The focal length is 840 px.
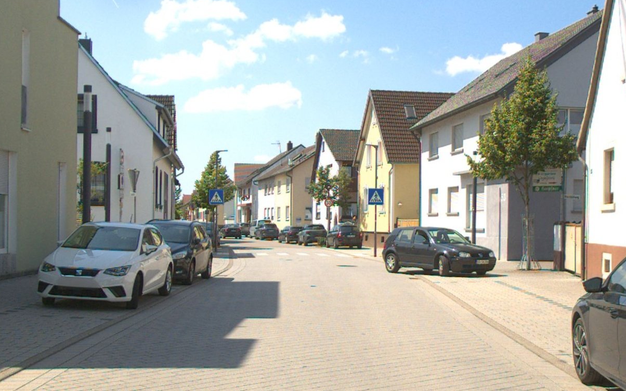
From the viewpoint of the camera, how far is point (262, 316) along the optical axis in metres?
13.9

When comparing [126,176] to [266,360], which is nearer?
[266,360]

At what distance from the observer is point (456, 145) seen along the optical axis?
41.8m

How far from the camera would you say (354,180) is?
214 ft

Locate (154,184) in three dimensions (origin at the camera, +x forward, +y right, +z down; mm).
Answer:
(37277, -7027, -434)

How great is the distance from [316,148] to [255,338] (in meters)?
61.4

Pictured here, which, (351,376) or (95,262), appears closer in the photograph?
(351,376)

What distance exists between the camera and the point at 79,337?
1126 cm

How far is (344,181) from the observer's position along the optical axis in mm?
58381

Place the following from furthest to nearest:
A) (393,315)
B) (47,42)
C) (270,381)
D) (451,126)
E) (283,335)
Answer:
(451,126), (47,42), (393,315), (283,335), (270,381)

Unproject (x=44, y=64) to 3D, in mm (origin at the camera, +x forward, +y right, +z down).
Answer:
(22171, -7011, -3265)

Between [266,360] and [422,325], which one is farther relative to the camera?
[422,325]

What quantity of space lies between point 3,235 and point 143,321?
8551 millimetres

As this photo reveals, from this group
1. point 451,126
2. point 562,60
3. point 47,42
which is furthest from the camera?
point 451,126

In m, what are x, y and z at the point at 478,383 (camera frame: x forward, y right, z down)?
(8.20, 1.63, 1.77)

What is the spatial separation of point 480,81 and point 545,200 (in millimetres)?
12651

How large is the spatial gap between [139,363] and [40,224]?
13.7 m

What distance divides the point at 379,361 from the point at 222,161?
4376 cm

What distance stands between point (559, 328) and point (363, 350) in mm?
3946

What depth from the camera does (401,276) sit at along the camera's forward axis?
1013 inches

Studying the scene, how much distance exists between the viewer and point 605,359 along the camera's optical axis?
306 inches

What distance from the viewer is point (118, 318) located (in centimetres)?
1352

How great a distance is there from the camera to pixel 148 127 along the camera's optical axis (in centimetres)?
3716
